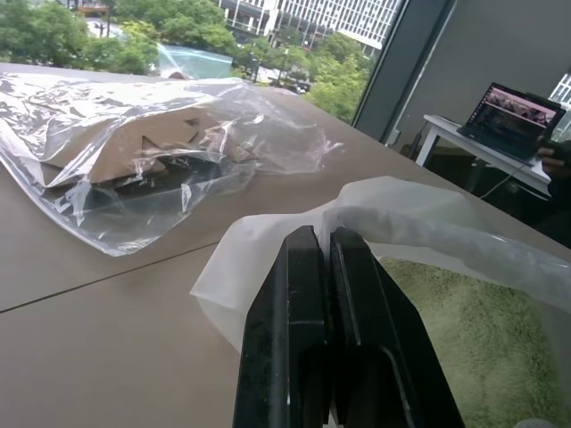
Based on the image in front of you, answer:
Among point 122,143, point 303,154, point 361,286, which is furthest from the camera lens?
point 303,154

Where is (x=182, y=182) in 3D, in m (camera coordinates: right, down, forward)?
(-0.087, -0.028, 0.292)

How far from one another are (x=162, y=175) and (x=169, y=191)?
0.058ft

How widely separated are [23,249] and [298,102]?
22.61 inches

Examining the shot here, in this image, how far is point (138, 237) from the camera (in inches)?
9.49

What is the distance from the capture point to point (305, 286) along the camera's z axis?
6.8 cm

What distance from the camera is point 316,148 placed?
45.2cm

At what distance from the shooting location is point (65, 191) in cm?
23.8

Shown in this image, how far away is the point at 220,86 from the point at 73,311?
1.183ft

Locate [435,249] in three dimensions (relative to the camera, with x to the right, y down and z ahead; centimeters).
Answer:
(4.1, 0.9, 9.6)

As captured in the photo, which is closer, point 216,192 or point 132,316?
point 132,316

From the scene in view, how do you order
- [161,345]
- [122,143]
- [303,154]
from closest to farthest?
[161,345] → [122,143] → [303,154]

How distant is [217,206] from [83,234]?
0.372 ft

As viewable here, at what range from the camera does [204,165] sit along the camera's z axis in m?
0.32

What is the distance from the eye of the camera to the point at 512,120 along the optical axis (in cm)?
107.8

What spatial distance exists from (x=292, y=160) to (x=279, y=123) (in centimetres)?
5.6

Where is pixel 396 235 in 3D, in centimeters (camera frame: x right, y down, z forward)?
(3.0, 0.6, 9.6)

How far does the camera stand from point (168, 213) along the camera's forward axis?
265 millimetres

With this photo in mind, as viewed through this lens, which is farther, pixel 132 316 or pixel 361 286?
pixel 132 316

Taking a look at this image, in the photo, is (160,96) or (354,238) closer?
(354,238)

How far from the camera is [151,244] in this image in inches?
9.68

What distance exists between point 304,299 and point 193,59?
2.930 ft

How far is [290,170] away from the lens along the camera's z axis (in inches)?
15.91
